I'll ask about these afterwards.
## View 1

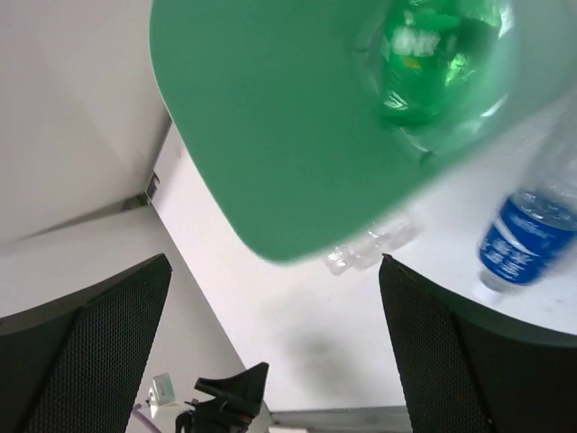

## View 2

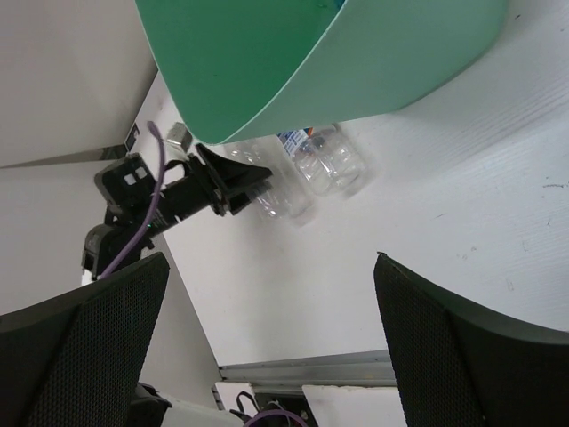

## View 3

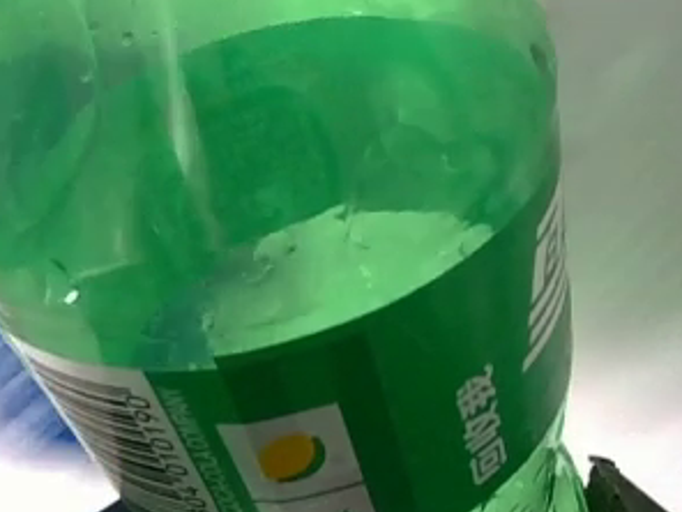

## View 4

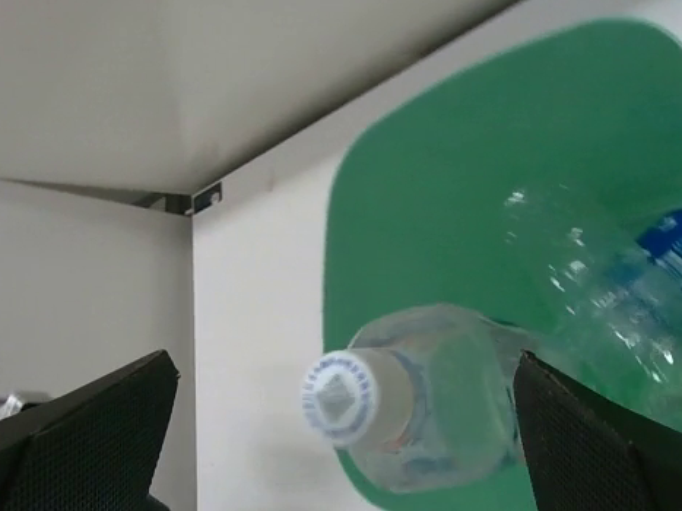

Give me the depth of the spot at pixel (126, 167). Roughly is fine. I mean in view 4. about 956 mm
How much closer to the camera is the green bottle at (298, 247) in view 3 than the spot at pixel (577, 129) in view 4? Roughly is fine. 210 mm
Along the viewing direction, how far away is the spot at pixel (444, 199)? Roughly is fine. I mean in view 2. about 407 mm
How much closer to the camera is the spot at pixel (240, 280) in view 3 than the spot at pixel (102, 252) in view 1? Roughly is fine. 863 mm
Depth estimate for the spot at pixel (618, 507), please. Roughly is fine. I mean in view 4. about 83 mm
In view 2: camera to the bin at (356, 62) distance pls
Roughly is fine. about 219 mm
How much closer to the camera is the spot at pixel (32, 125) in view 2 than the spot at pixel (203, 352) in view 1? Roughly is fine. 202 mm
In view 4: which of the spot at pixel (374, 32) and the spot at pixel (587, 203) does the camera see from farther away the spot at pixel (374, 32)
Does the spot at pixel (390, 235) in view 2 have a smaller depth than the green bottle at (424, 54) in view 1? no
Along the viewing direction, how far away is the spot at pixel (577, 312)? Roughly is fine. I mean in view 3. about 198 mm
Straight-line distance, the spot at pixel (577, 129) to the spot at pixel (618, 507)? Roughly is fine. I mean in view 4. about 249 mm
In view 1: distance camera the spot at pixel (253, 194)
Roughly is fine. about 275 mm
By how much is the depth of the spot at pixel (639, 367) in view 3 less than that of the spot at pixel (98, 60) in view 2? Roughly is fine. 495 mm
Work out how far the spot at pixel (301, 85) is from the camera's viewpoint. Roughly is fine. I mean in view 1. about 338 mm
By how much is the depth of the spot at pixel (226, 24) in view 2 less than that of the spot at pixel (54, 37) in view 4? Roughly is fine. 267 mm
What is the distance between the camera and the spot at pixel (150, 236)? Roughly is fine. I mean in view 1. about 1036 mm
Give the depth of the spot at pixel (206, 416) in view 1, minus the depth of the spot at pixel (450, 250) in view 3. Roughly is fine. 419 mm
